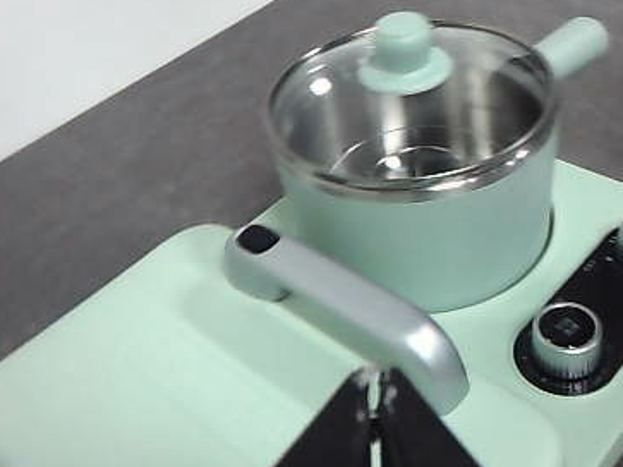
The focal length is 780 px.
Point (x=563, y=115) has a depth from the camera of 61.9 cm.
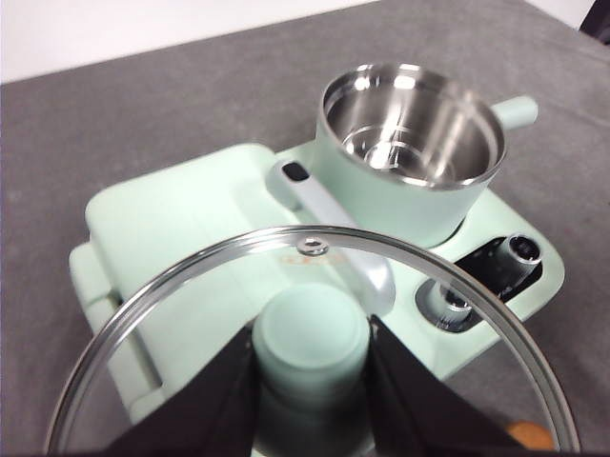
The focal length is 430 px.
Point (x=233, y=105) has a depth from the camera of 56.5 cm.
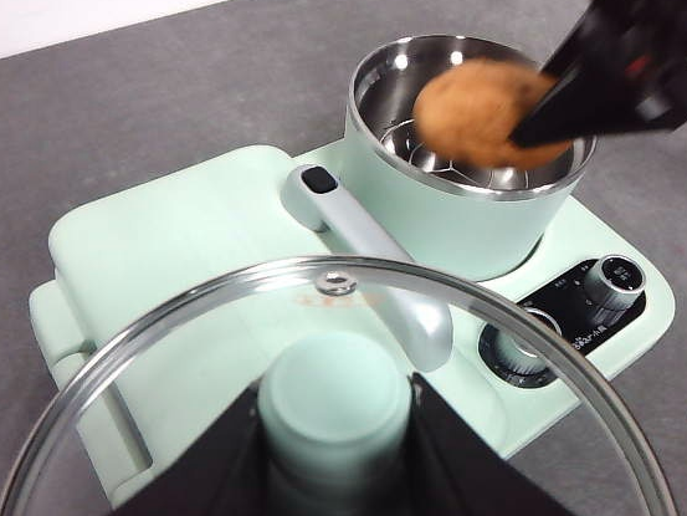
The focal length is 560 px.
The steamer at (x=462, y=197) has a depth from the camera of 31.3 cm.
